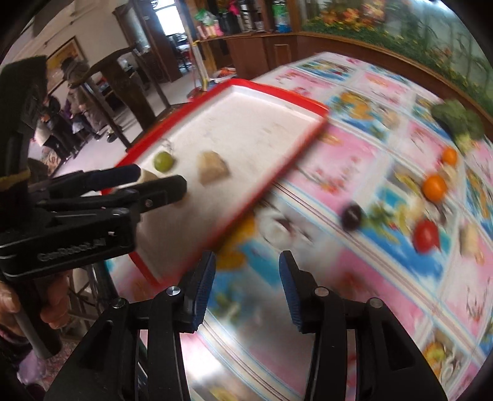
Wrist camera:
(1) Tell me how wide the beige chunk seen at <213, 169> is. In inches, please. Number only.
Solution: 1
(2) Between the tray and the beige chunk seen at <213, 169>, which is nearer the lens?
Solution: beige chunk
